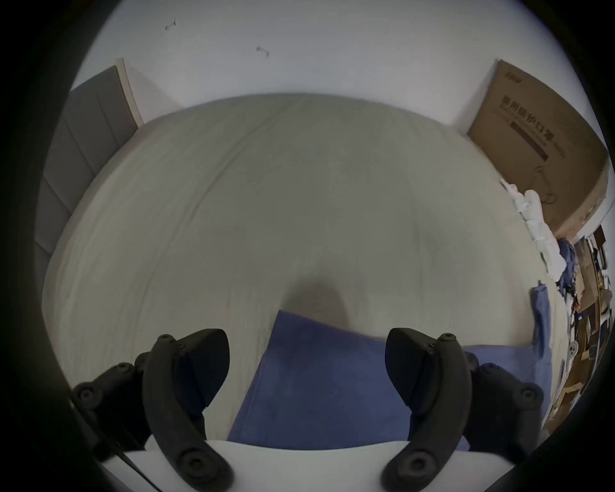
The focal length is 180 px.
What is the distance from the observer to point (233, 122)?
1.063ft

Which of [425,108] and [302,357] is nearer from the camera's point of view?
[302,357]

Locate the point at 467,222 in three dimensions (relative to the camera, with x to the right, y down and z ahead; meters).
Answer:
(0.258, -0.040, 0.217)

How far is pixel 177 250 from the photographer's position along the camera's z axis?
167 millimetres

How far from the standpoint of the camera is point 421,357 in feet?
0.202

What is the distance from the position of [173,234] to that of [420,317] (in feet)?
0.928

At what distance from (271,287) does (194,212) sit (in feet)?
0.452

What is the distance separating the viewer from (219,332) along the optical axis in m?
0.092

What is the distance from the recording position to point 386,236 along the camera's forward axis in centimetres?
19.0

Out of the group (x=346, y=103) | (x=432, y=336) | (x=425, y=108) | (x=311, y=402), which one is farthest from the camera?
(x=425, y=108)

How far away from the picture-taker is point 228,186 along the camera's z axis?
216mm

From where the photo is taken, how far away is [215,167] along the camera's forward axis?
9.30 inches

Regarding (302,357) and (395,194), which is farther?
(395,194)

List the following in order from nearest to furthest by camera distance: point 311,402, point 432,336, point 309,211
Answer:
point 311,402
point 432,336
point 309,211

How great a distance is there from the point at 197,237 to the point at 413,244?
0.798ft

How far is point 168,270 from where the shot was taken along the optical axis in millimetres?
155

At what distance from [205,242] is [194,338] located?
0.413 ft

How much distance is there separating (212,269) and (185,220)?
3.22 inches

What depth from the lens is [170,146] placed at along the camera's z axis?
0.282 meters

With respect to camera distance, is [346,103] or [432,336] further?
[346,103]

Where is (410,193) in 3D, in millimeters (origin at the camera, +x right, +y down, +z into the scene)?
(149, -78, 231)

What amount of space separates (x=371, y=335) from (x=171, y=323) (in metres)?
0.183

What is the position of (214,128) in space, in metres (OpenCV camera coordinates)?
(-0.205, -0.259, 0.310)
